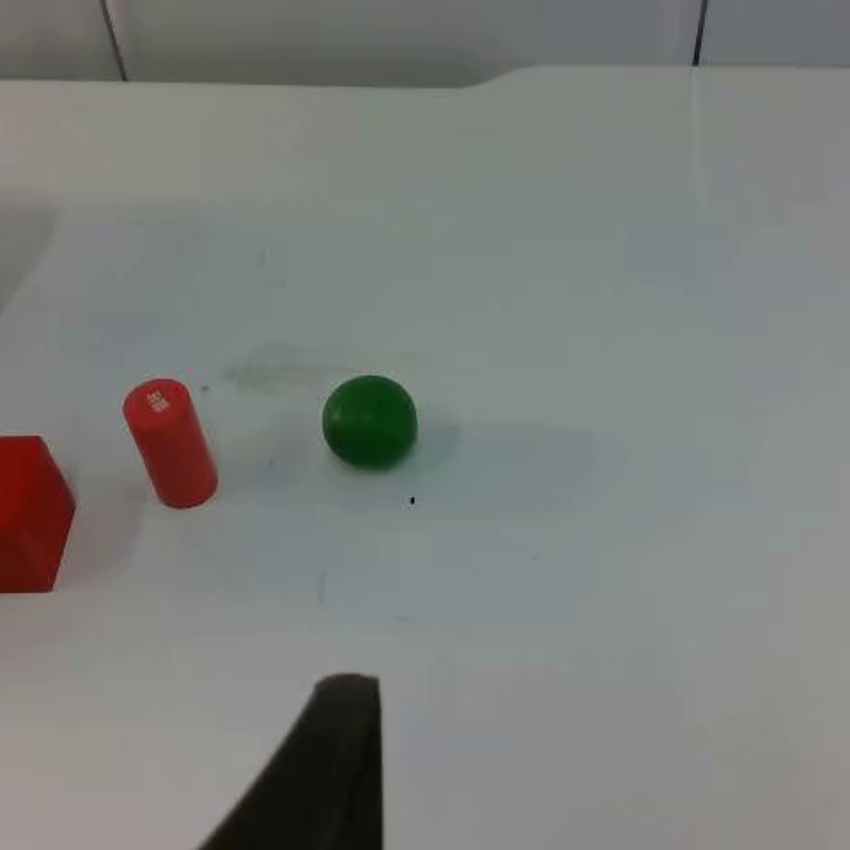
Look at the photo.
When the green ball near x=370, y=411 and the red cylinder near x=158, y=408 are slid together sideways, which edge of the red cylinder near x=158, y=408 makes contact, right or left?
right
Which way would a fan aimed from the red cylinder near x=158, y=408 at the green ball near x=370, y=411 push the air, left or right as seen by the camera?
right
